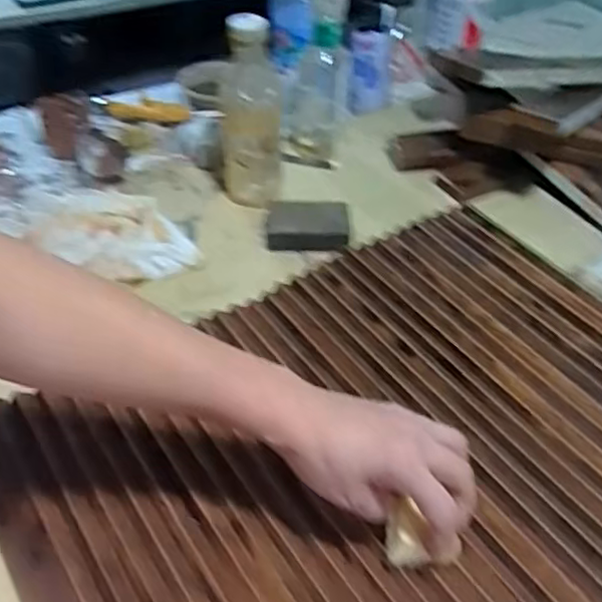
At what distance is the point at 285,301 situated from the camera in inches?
25.32

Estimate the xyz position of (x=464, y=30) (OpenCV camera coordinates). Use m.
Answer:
(0.253, -0.409, 1.099)

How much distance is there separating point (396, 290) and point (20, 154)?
2.032 ft

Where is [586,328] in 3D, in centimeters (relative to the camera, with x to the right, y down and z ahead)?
(27.0, 3.2, 62.6)

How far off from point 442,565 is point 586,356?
26.6cm

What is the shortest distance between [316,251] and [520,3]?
96.3cm

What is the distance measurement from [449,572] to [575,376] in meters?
0.238

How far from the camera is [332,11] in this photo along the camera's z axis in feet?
2.763

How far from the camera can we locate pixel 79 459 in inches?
18.92

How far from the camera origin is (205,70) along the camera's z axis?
1128 mm

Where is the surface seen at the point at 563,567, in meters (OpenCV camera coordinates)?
(0.184, 0.190, 0.437)

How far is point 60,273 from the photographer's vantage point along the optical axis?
1.178 feet

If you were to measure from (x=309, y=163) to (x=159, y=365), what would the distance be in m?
0.620

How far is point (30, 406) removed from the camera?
0.526 m

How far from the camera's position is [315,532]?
442 mm

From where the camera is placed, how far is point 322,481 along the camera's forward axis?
0.399m

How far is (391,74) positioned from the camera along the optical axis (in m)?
1.137
